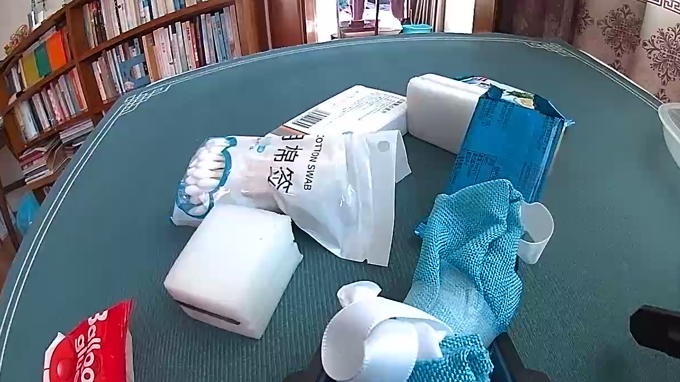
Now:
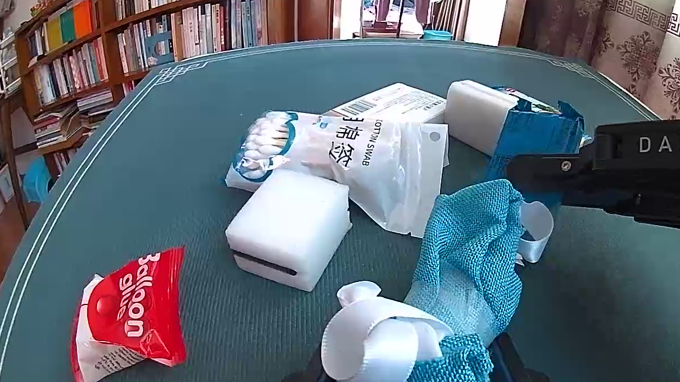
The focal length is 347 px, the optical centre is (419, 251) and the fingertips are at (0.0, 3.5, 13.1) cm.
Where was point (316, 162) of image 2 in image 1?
[255, 192]
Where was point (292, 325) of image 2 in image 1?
[243, 378]
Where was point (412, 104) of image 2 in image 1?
[370, 108]
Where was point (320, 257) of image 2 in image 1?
[265, 301]
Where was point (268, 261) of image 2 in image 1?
[210, 311]
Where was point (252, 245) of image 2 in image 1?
[193, 294]
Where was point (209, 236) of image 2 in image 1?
[159, 283]
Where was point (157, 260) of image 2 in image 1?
[105, 318]
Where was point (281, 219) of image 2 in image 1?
[221, 262]
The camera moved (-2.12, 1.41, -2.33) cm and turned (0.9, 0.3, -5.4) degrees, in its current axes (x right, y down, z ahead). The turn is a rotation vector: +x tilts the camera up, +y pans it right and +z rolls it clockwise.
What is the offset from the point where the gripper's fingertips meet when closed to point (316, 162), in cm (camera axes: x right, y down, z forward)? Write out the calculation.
Same point in image 1: (255, 192)
Lens distortion: too large to triangulate
Estimated depth ≈ 17.5 cm
Right of the camera ≈ -5.5 cm
Down from the camera ≈ -4.7 cm
Offset = (right, down, depth) − fingertips = (-5.5, -4.7, 17.5) − (0.0, 3.5, 13.1) = (-5.5, -8.2, 4.4) cm
Would closing now pinch that exact spot? no
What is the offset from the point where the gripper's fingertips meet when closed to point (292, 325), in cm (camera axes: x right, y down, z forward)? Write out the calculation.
Same point in image 1: (243, 378)
Lens distortion: too large to triangulate
Estimated depth ≈ 14.4 cm
Right of the camera ≈ -5.6 cm
Down from the camera ≈ 3.3 cm
Offset = (right, down, depth) − fingertips = (-5.6, 3.3, 14.4) − (0.0, 3.5, 13.1) = (-5.6, -0.2, 1.3) cm
Would closing now pinch that exact spot? no
